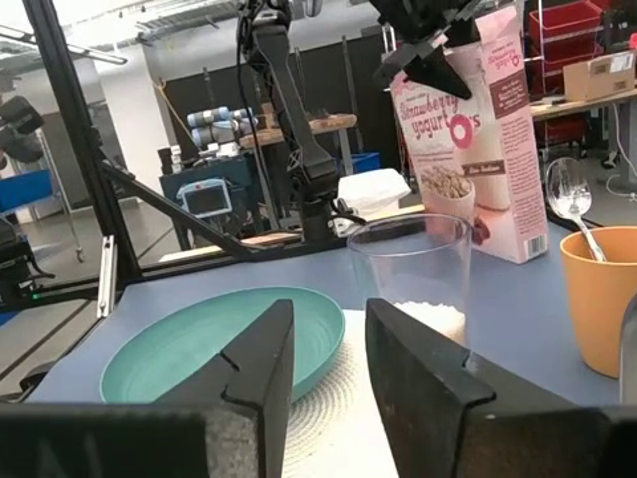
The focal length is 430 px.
In the real scene, point (633,37) and point (427,235) are separated by 460.4 cm, point to point.
The distance from point (430,105) to point (197,186) is 232.4 cm.
As the crow flies, point (205,434) to point (380,191) is 258.2 cm.
The camera depth at point (427,235) is 33.5 cm.
The image puts point (197,186) at a depth of 269.9 cm.
Point (430,105) lies at roughly 58.1 cm from the camera.
Depth-wise, of point (633,37) and point (275,434), the nearer is point (275,434).
The distance from the camera to point (380,191) is 257.0 cm.
